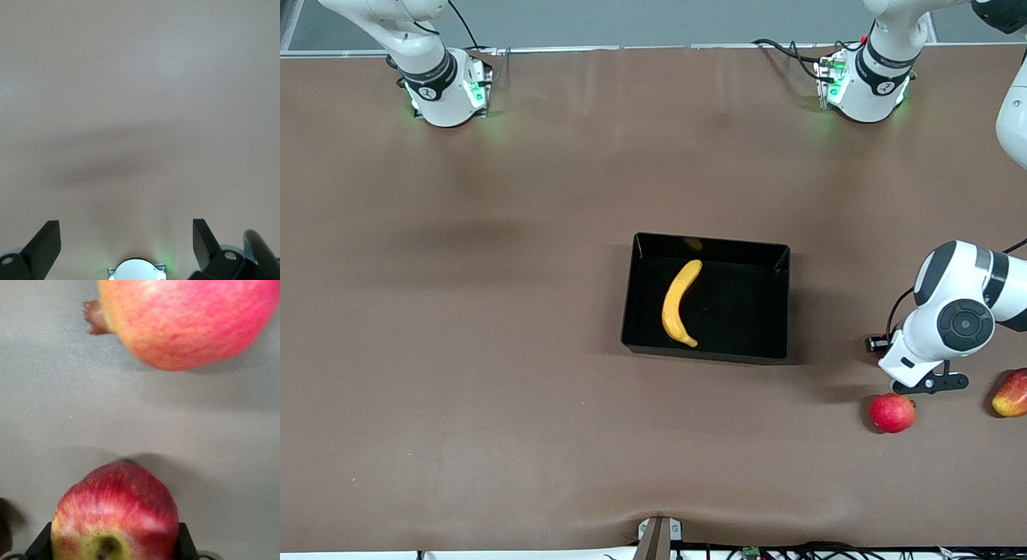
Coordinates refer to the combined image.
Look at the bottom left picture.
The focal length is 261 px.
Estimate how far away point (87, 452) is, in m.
0.187
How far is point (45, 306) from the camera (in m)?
0.165
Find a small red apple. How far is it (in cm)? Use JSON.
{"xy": [115, 515], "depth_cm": 12.2}
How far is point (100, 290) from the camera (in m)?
0.107
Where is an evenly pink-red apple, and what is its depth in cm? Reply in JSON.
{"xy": [190, 320], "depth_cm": 9.2}
